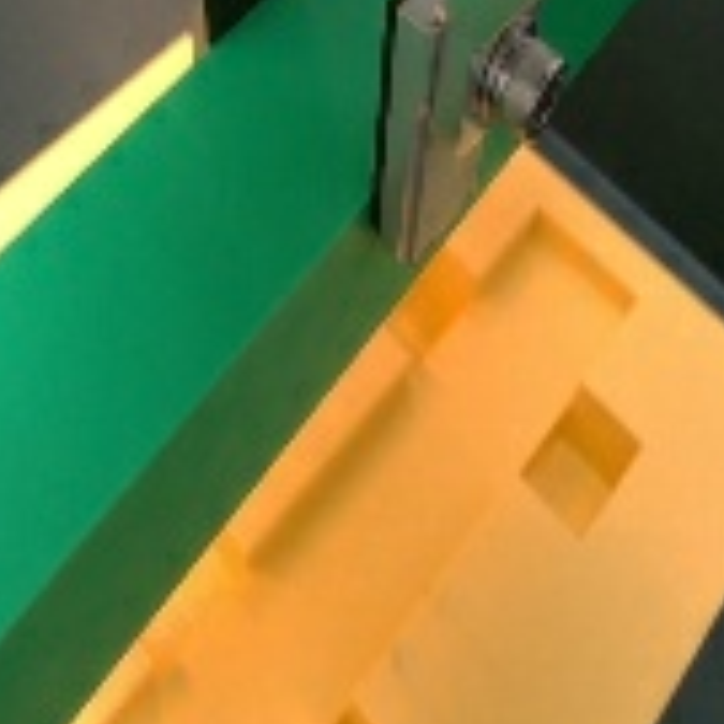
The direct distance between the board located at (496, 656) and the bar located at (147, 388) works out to 5.7 inches.
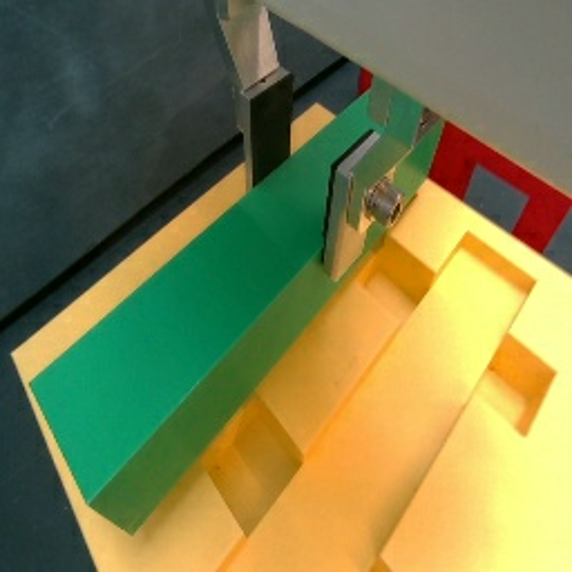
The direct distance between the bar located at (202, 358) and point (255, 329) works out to 0.8 inches.
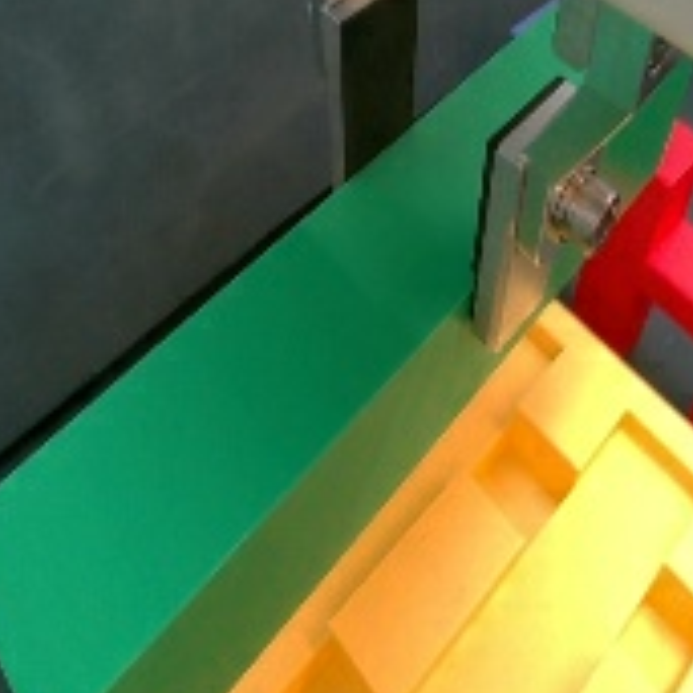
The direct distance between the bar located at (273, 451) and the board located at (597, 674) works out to 6.0 inches.
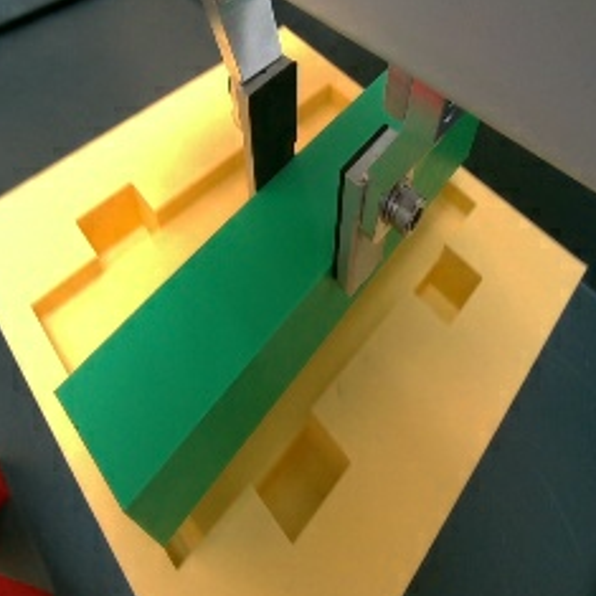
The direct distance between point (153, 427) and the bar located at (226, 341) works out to 1.1 inches.
